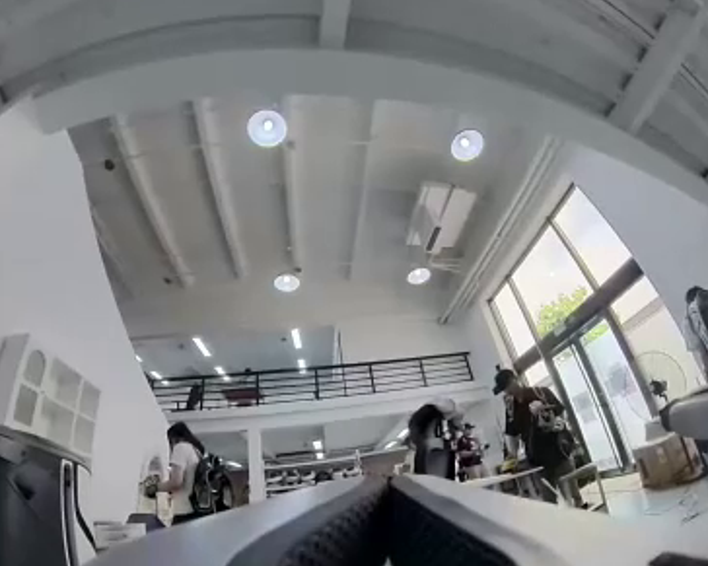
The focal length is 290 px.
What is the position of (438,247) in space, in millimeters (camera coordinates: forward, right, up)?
(6077, 1769, 771)

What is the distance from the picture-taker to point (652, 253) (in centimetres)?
268.7

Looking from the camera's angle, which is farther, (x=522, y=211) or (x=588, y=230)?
(x=522, y=211)

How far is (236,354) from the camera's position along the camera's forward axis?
7.07m

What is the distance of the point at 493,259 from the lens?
593.8 cm

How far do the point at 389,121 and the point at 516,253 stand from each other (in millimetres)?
3541

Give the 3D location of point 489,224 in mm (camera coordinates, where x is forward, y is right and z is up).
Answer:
(5654, 2721, 1261)

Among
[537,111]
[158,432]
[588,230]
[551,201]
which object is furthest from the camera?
[551,201]

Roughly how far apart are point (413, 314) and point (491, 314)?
207.4cm

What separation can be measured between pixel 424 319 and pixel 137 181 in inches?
280.86

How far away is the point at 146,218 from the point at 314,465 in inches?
241.17

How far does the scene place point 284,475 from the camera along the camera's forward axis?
520.3 centimetres

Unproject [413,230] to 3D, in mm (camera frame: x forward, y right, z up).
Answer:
(5920, 1188, 1088)

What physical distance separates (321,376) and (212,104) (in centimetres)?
573.2

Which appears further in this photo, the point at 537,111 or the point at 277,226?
the point at 277,226

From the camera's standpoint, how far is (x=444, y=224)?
5631 millimetres

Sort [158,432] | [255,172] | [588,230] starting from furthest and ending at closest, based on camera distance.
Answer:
[255,172]
[588,230]
[158,432]

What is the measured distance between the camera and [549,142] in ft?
13.06

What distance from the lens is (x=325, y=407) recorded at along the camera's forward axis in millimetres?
5844

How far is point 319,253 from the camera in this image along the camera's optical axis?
281.54 inches

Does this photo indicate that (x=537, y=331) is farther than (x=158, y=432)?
Yes

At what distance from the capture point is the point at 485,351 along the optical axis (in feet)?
21.30

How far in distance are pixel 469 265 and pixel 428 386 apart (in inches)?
117.32
